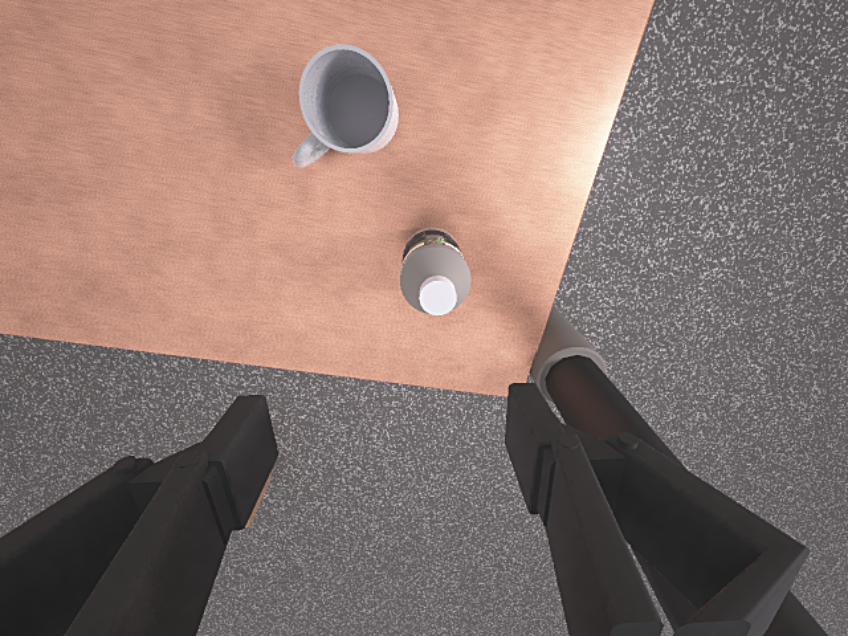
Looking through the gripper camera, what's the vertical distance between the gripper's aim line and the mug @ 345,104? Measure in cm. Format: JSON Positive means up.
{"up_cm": 13.8}

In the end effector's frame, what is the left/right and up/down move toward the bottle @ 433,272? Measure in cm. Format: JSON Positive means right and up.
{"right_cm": 2.7, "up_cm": 0.0}

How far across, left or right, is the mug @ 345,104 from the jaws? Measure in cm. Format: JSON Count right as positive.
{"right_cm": -5.4}

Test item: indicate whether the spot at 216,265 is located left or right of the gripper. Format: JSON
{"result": "left"}

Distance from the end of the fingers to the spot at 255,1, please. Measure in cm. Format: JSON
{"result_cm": 39.3}

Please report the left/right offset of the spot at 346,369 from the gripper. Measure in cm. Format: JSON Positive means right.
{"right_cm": -7.9}

